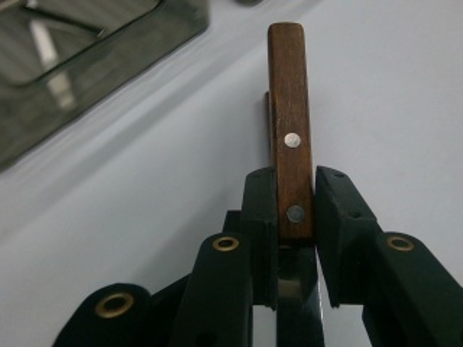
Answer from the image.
the wooden handle at pixel (288, 94) est. width (cm) = 1
viewer distance to the wooden handle at pixel (288, 94) (cm) = 10
